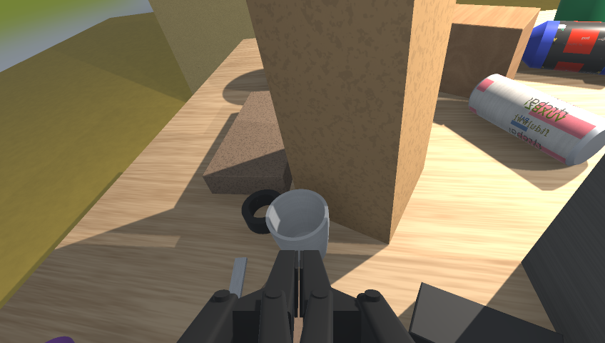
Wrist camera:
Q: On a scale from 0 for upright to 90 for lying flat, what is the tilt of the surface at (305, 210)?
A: about 7 deg
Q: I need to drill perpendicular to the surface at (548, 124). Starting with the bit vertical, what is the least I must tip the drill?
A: about 56 deg
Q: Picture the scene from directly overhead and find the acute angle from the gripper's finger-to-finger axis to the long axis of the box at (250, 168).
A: about 80 deg
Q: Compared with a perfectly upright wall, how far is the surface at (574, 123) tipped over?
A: about 58 deg
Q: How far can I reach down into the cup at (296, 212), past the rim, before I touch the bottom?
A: about 6 centimetres
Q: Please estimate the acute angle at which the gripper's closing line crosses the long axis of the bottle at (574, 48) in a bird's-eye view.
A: about 35 deg
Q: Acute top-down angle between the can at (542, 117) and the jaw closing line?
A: about 68 deg
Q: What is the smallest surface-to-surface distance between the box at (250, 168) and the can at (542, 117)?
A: about 22 centimetres
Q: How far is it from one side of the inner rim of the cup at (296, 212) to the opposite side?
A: about 5 centimetres
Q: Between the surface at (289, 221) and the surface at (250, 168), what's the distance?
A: about 9 centimetres
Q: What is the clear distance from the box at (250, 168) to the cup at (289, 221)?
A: about 5 centimetres
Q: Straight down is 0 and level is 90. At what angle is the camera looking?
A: about 47 deg
